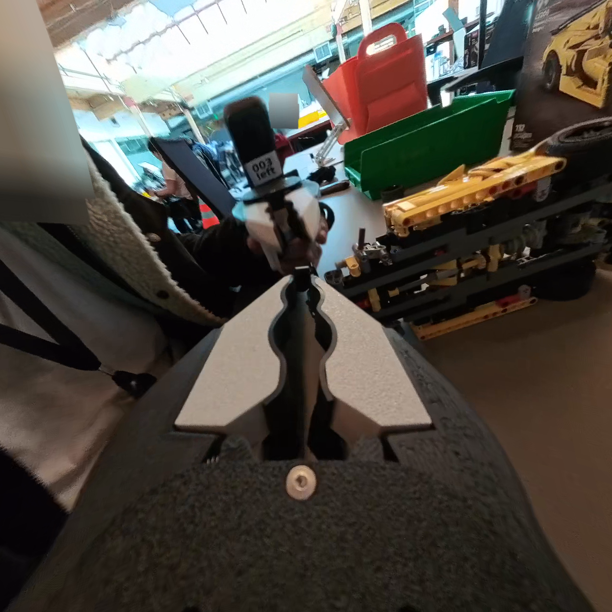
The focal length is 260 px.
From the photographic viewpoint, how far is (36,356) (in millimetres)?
225

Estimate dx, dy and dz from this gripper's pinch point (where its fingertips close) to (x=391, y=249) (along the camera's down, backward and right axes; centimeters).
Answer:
(-2.7, -4.0, 6.5)

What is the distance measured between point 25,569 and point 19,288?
0.203 metres

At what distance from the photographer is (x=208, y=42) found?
4588 millimetres

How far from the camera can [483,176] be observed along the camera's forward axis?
18.3 centimetres

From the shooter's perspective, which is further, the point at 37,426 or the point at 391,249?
the point at 37,426

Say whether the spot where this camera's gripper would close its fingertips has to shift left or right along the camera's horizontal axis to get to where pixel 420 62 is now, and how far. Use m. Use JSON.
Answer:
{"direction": "right", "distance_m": 0.398}

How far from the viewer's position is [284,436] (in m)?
0.196

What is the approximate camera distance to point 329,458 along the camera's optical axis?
18.5cm

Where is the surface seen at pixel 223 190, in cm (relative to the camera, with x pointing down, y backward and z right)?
(-59.6, -132.7, -42.4)

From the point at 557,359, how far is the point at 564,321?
4.1 centimetres

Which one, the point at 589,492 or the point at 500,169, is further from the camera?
the point at 500,169

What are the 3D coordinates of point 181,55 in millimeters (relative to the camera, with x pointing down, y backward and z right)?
(-4513, -4634, -2252)

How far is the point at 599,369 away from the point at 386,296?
0.145 meters

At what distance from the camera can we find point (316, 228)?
21.2cm

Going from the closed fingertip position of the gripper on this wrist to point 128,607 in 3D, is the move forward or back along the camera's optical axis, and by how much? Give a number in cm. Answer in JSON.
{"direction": "back", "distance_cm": 11.6}

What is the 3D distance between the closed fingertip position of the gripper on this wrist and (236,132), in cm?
21.0

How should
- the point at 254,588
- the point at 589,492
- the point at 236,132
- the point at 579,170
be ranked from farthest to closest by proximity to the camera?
the point at 236,132 → the point at 579,170 → the point at 589,492 → the point at 254,588

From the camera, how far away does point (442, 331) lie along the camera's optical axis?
234mm

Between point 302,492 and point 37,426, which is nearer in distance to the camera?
point 302,492

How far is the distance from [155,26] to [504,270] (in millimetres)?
6425

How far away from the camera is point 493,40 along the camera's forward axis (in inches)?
41.18

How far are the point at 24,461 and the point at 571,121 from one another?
78.2 cm

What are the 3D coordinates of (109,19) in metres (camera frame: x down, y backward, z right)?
(-3.952, -3.543, -2.712)

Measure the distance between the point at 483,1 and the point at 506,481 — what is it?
3282mm

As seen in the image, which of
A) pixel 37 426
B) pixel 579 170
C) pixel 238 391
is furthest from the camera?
pixel 37 426

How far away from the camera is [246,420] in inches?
2.58
